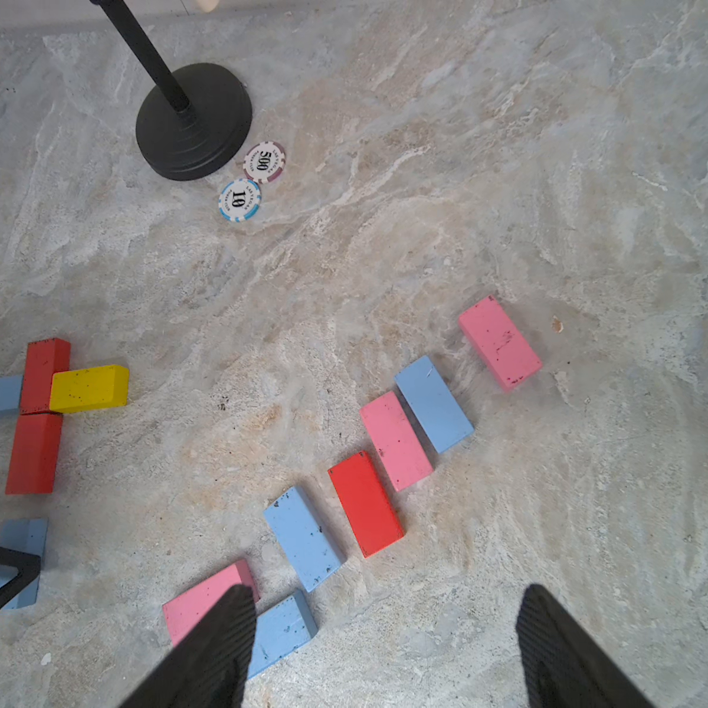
1. What is the distance between the camera and the yellow block @ (87, 389)? Answer in m. No need to be exact.
I'd estimate 0.33 m.
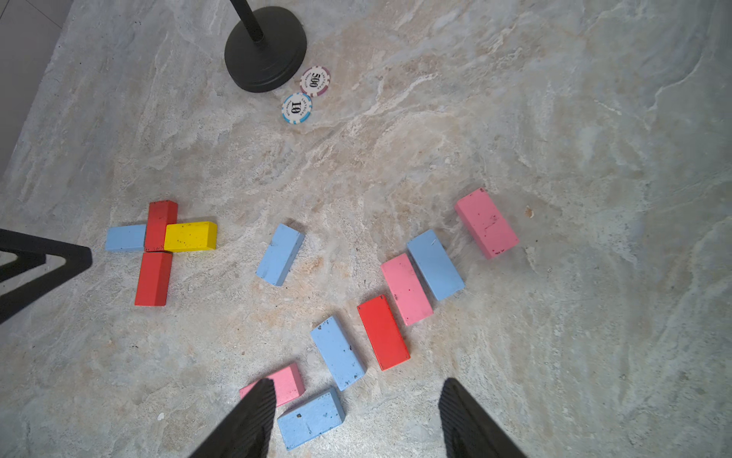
2. What is the distance between the camera and the light blue block @ (280, 253)? Answer in m. No need to be exact.
I'd estimate 0.28 m.
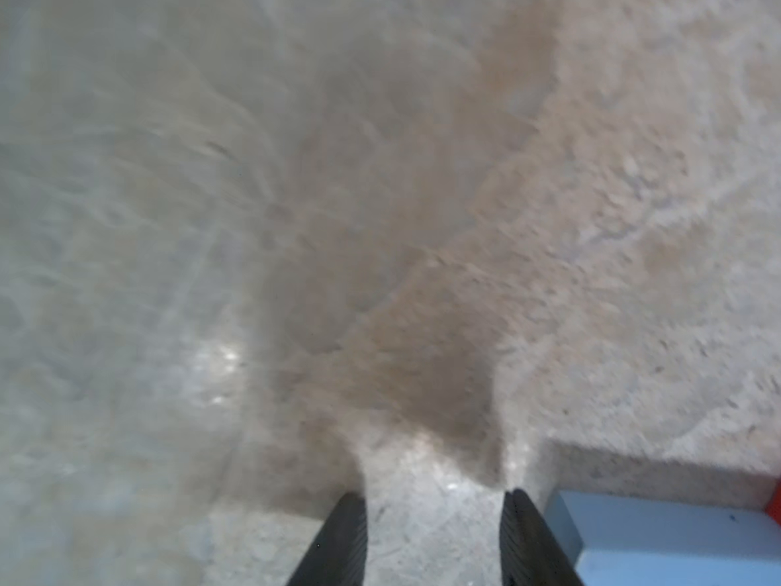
3. What is the distance between the camera and the blue block? Answer in m. No need to be exact.
I'd estimate 0.09 m.
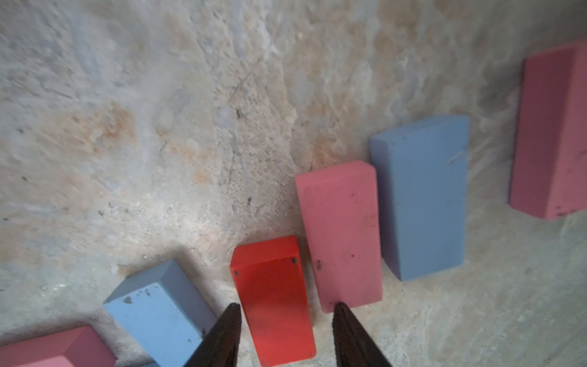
4. What is the distance between the camera and the red block @ (266, 264)? Answer in m. No need to be exact.
I'd estimate 0.08 m.
